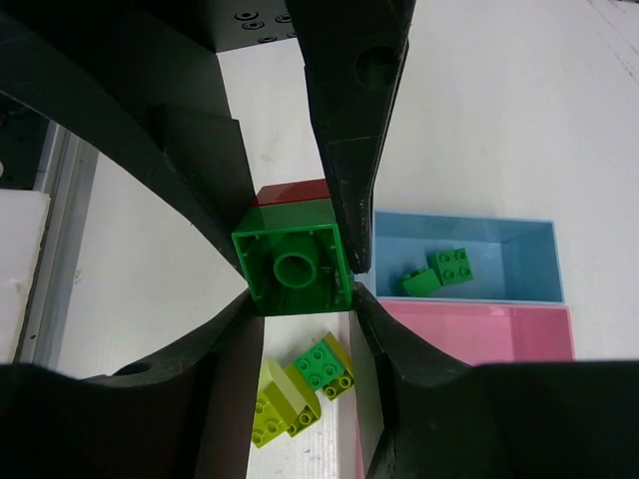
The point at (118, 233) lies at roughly 36 cm from the camera.
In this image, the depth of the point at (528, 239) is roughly 37 cm.
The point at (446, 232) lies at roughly 37 cm from the camera.
